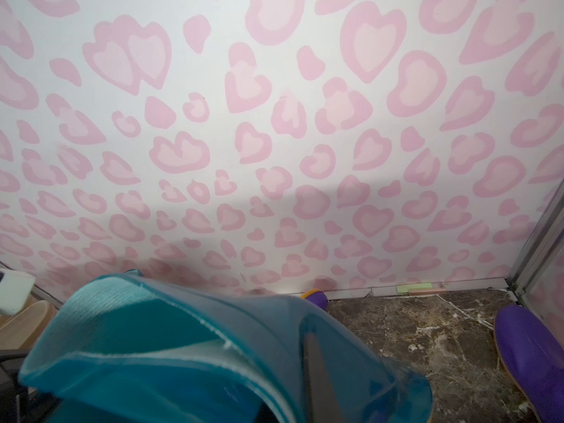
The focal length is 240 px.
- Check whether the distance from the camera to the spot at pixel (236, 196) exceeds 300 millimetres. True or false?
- true
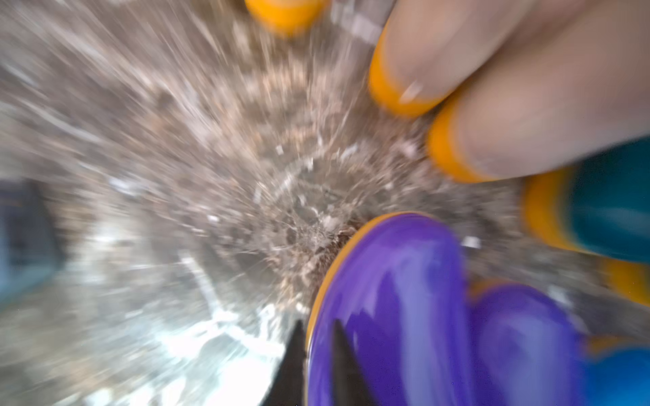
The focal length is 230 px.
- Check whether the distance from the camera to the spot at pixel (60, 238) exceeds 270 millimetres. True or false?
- false
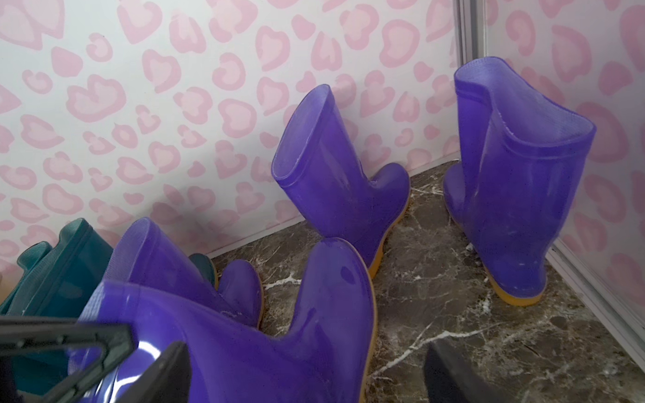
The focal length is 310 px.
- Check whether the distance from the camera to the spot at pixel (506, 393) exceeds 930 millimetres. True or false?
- false
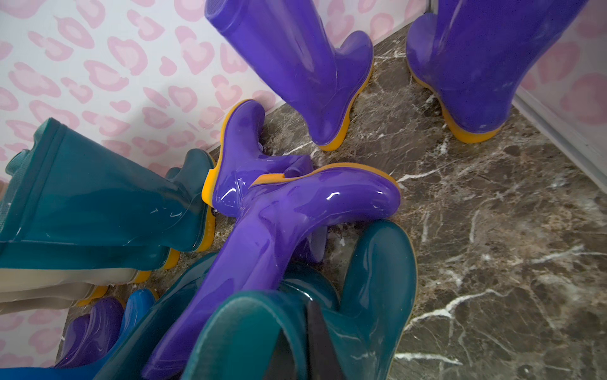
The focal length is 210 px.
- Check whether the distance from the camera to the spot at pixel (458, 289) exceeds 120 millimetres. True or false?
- true
